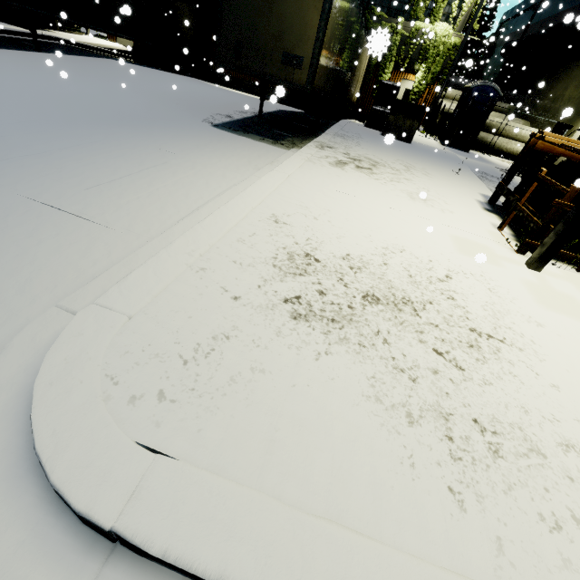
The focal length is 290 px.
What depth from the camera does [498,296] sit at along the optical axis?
3621mm

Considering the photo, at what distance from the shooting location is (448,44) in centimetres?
1691

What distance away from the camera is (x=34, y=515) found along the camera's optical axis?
4.52 ft

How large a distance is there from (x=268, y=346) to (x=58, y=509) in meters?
1.41

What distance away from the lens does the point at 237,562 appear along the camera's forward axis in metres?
1.24

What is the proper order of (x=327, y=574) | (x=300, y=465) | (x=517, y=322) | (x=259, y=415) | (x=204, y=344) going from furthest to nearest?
(x=517, y=322), (x=204, y=344), (x=259, y=415), (x=300, y=465), (x=327, y=574)

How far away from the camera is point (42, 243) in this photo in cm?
297

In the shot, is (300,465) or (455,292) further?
(455,292)

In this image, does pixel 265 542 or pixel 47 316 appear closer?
pixel 265 542

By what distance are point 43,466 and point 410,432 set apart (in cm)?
205

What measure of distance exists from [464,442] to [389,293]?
155 centimetres

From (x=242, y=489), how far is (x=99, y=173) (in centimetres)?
493

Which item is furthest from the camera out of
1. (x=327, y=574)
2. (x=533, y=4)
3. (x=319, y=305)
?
(x=533, y=4)

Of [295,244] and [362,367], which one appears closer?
[362,367]

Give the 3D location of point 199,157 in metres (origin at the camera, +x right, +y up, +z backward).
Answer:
(-1.88, 2.77, -6.06)

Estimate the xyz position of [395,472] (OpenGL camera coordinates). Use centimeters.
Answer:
(62, -108, -171)

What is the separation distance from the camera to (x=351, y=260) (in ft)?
11.6

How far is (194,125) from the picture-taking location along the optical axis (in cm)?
800

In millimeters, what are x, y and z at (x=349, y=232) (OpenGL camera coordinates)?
(848, 822, -4141)

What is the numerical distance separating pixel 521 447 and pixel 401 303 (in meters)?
1.47

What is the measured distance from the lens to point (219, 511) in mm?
1364

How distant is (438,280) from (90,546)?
12.4 feet

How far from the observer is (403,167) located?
27.6ft
